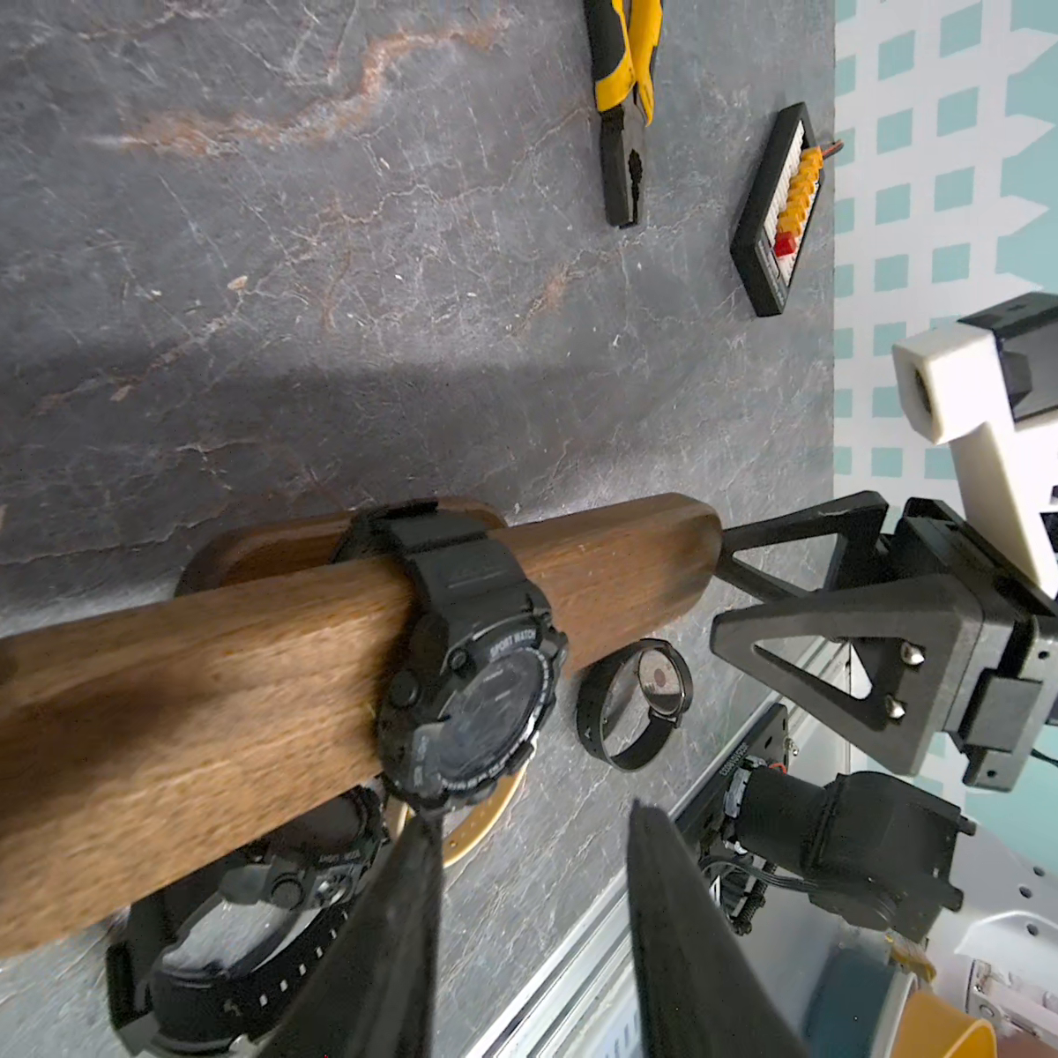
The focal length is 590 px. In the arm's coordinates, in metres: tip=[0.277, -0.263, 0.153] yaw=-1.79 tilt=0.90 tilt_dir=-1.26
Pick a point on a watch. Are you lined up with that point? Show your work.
Watch: at (469, 692)
Spot straight below the gripper: (350, 742)
Offset right in the image ~ 0.016 m
Offset up in the image ~ 0.012 m
Image right, in the arm's axes = (cos(yaw), sin(yaw)) = (cos(-1.79), sin(-1.79)) = (-0.217, -0.976)
Image up, in the arm's axes = (-sin(yaw), cos(yaw)) = (0.976, -0.217)
Move = offset right * image right + offset up * image up = 0.016 * (-0.217, -0.976) + 0.012 * (0.976, -0.217) = (0.008, -0.018) m
Goal = tip + move = (0.277, -0.263) + (0.008, -0.018) = (0.285, -0.281) m
Distance to move = sqrt(0.008**2 + (-0.018)**2) = 0.01970 m
Lined up (within 0.02 m)? 0.01970 < 0.02, so yes
